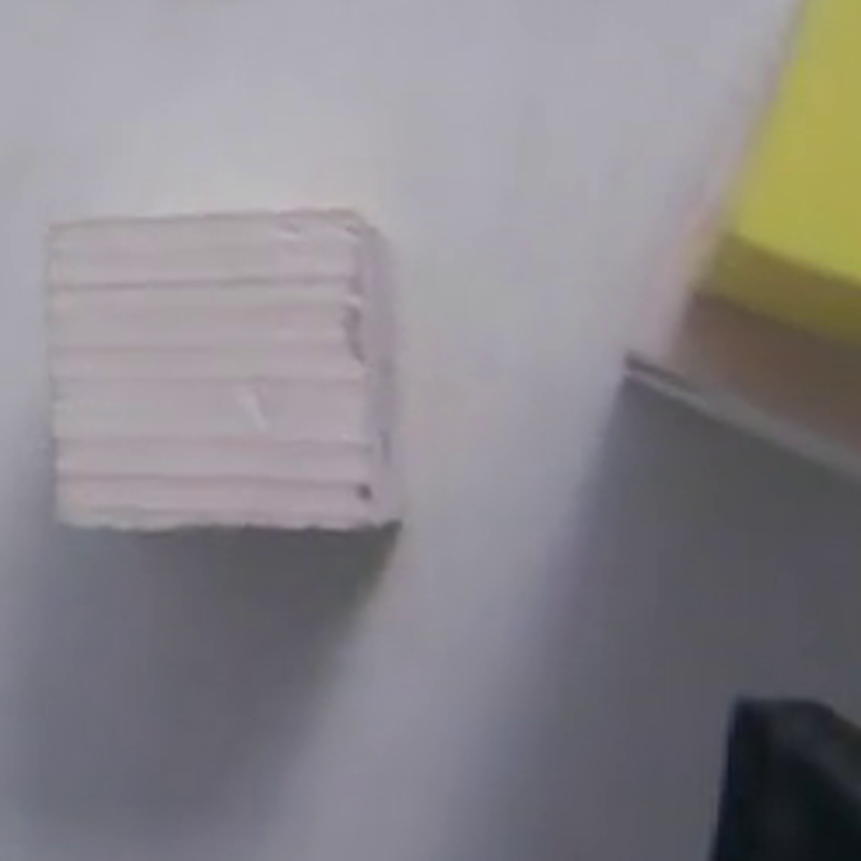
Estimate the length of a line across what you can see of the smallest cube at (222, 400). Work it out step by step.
Actual span ≈ 4.8 cm
Edges: (217, 213), (226, 525)
Span in the image = √((226 - 217)² + (525 - 213)²) = 312 px
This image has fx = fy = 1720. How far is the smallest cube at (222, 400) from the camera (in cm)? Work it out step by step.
Distance = focal length × actual span / span in the image = 1720 × 4.8 / 312 = 26.5 cm
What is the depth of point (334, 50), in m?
0.312
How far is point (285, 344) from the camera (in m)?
0.260
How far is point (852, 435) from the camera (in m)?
0.217
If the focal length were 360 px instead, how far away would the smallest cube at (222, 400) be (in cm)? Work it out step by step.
Distance = focal length × actual span / span in the image = 360 × 4.8 / 312 = 5.5 cm
